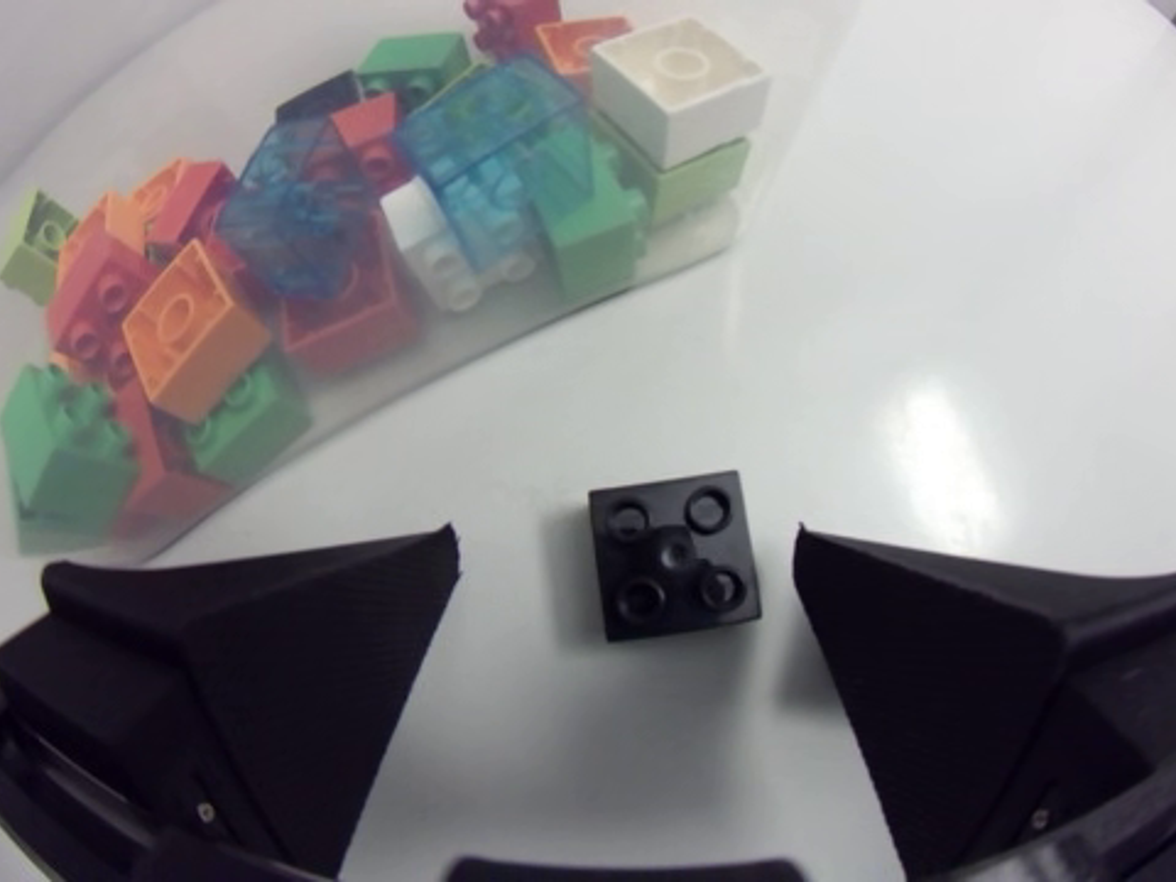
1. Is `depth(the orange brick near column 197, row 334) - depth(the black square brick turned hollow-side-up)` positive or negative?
negative
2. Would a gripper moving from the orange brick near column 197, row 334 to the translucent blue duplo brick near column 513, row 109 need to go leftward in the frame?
no
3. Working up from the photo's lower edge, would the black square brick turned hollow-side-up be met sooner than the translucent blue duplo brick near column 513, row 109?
yes
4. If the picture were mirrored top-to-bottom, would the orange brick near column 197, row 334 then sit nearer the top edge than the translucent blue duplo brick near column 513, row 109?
yes
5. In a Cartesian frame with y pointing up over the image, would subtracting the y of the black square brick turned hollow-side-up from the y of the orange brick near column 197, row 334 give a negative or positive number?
positive
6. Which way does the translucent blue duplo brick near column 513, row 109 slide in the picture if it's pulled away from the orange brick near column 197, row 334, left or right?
right
